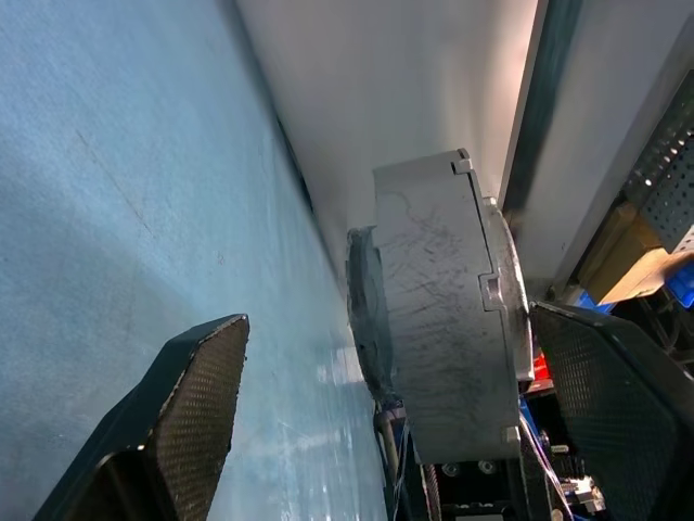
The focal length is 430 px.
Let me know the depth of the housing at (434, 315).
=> 9.6 cm
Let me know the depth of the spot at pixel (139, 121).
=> 19.2 cm
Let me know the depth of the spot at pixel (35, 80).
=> 13.1 cm
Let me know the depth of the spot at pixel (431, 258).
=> 9.9 cm
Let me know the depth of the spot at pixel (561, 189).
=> 83.4 cm
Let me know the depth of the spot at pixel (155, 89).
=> 21.5 cm
